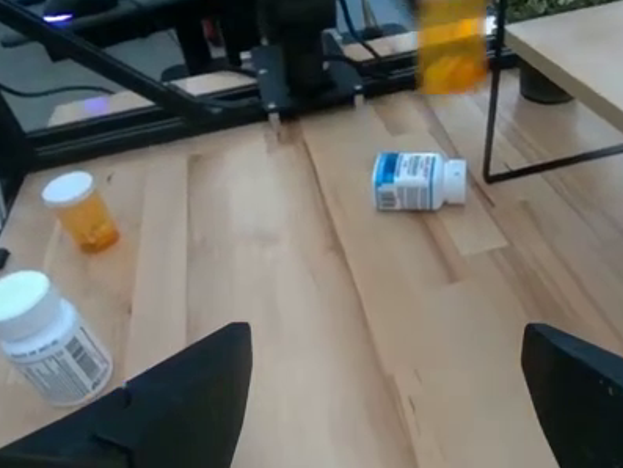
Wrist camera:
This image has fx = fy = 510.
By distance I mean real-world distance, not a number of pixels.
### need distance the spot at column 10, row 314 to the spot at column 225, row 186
They're about 27.3 cm apart.

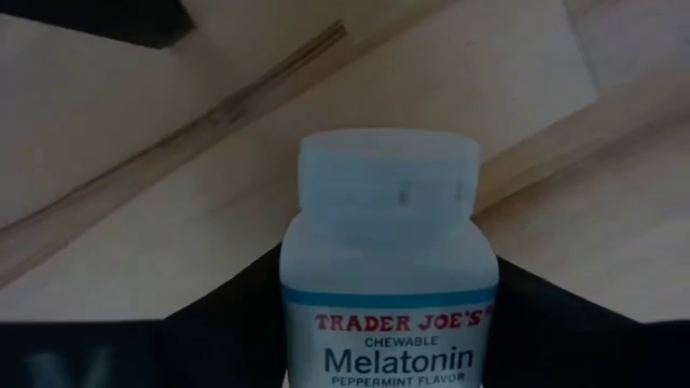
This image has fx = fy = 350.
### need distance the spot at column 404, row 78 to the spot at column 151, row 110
They're about 6.5 cm apart.

